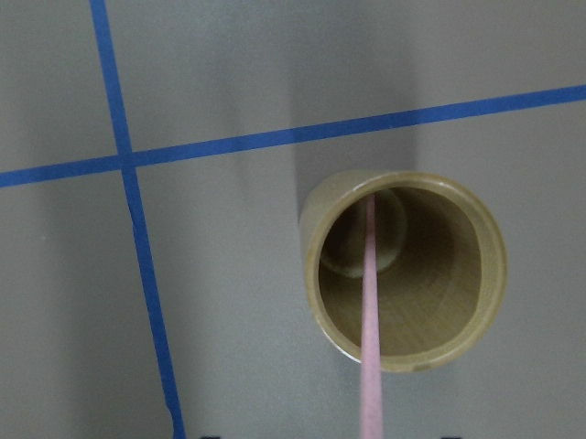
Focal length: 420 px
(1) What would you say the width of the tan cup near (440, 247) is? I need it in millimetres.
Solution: Around 79 millimetres.
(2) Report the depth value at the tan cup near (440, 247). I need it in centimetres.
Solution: Around 22.5 centimetres.
